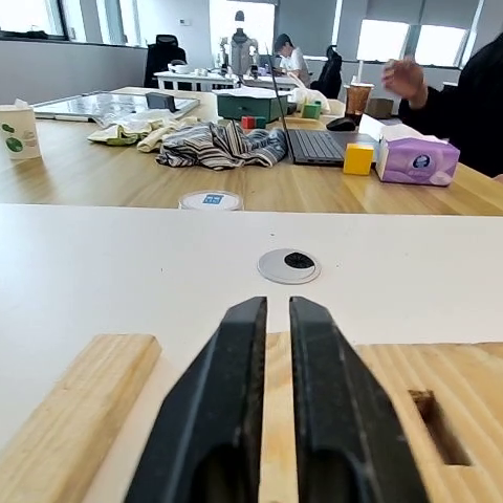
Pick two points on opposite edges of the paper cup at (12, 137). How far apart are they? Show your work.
Physical span ~ 8.8 cm
Endpoints: (8, 105), (15, 159)
Span in pixels = sqrt((15 - 8)**2 + (159 - 105)**2) = 54 px
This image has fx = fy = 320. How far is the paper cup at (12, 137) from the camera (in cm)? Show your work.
Depth = focal length * physical span / span in pixels = 320 * 8.8 / 54 = 52.1 cm
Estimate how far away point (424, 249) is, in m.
0.33
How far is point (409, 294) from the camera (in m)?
0.27
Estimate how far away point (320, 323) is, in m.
0.08
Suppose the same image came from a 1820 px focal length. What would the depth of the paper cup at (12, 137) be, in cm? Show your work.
Depth = focal length * physical span / span in pixels = 1820 * 8.8 / 54 = 296.6 cm
